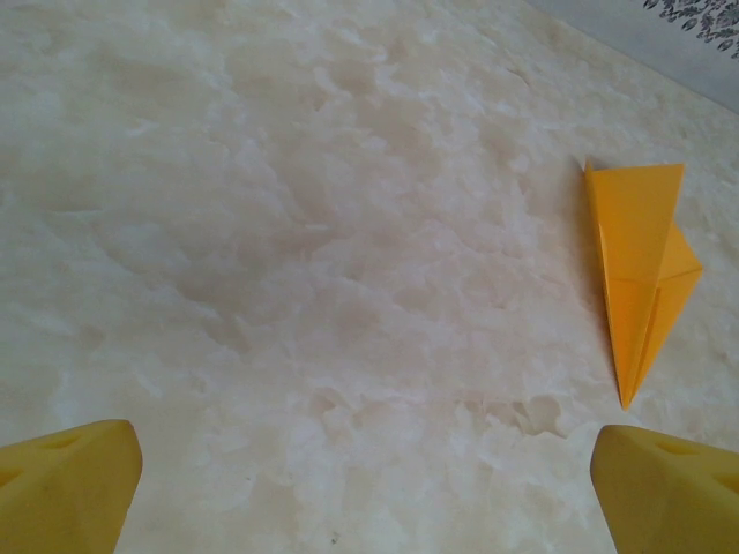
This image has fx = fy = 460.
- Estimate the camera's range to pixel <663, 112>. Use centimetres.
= 50.2
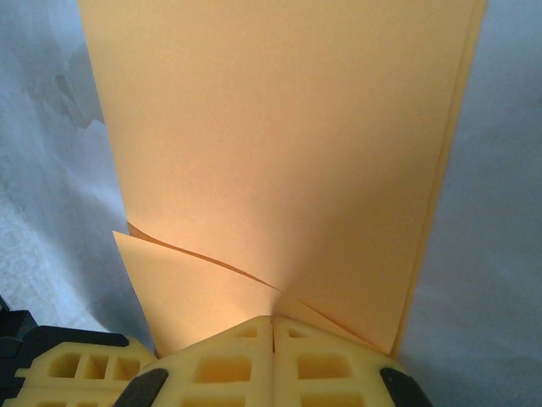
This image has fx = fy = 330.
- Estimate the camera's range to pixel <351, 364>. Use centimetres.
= 6.6
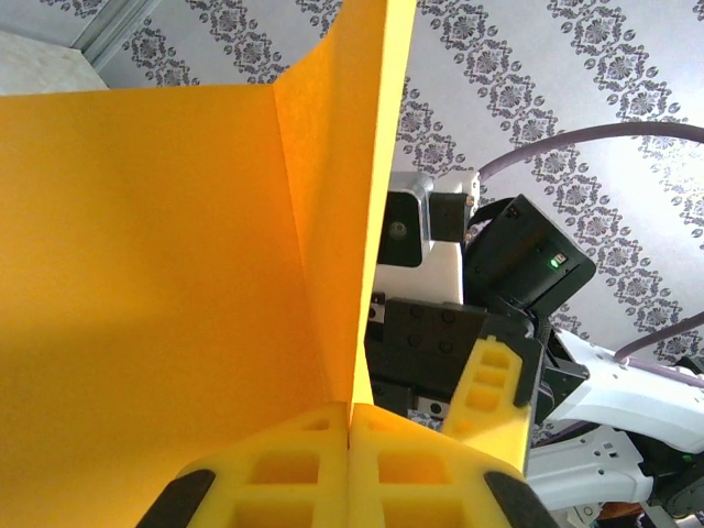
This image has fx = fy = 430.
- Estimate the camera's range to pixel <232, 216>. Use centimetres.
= 14.9
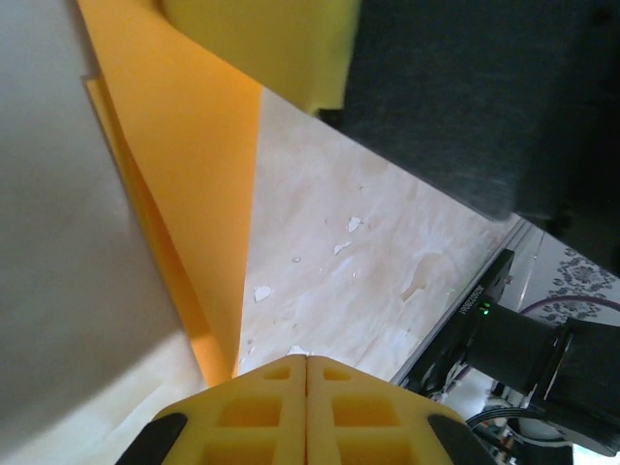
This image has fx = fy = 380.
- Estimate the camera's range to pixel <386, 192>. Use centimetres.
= 15.7
